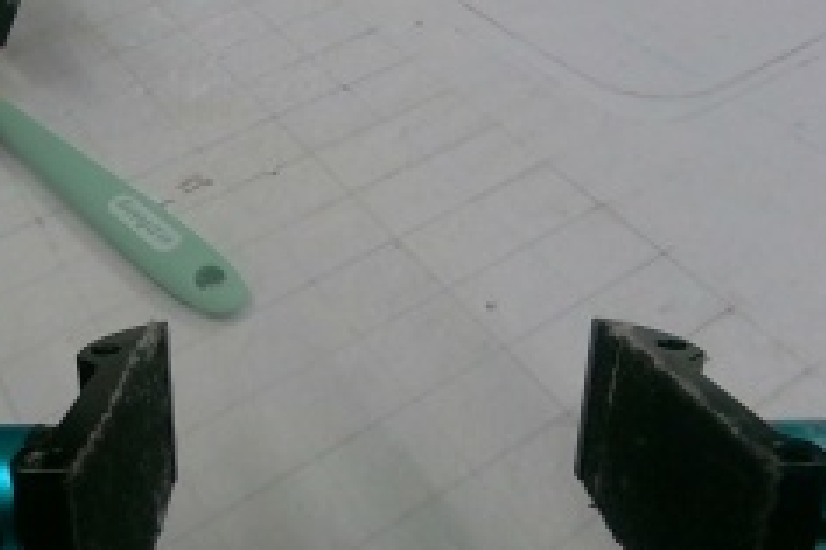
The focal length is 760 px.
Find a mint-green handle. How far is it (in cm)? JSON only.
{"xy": [148, 236], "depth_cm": 18.5}
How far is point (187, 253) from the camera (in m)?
0.181
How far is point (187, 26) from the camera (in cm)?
24.6
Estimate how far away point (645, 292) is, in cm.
16.8
